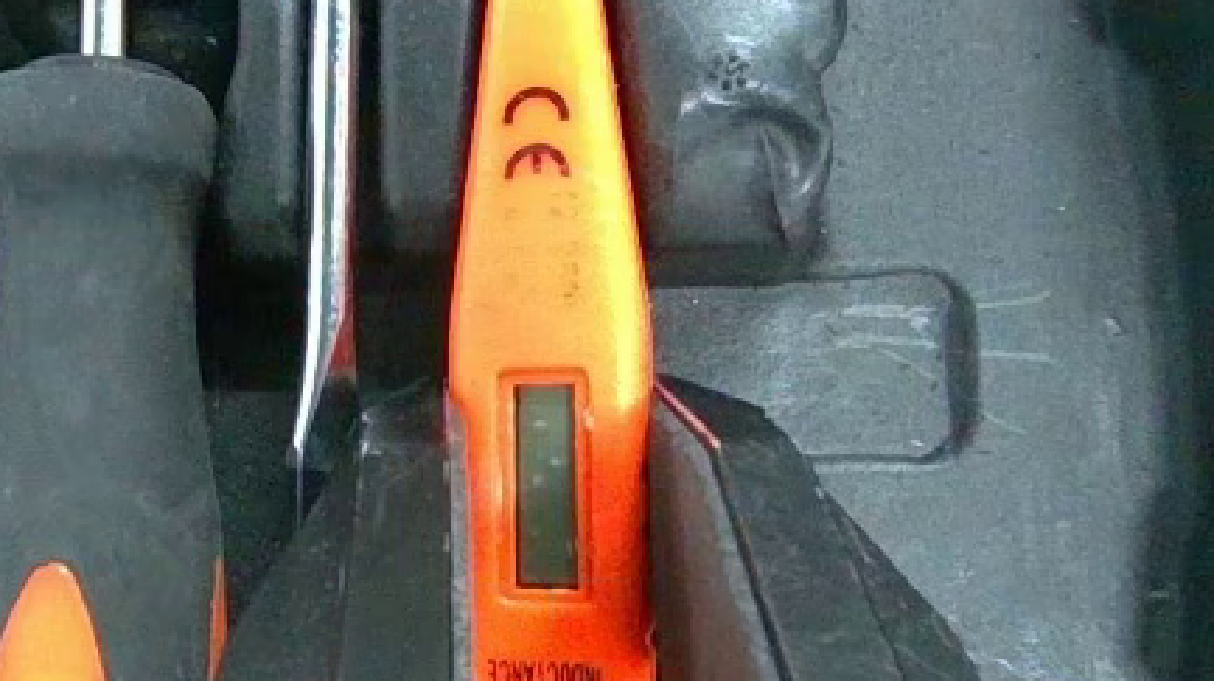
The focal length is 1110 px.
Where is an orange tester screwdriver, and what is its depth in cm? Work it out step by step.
Location: (542, 379)
Opposite edges: (447, 403), (649, 400)
Apparent size = √((649 − 447)² + (403 − 400)²) = 202 px
Actual size ≈ 1.6 cm
Depth = focal length × actual size / apparent size = 1110 × 1.6 / 202 = 8.8 cm
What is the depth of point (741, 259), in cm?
9.7
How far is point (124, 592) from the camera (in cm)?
8.8
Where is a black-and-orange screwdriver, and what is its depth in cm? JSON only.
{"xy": [85, 522], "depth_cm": 8.8}
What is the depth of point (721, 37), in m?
0.09
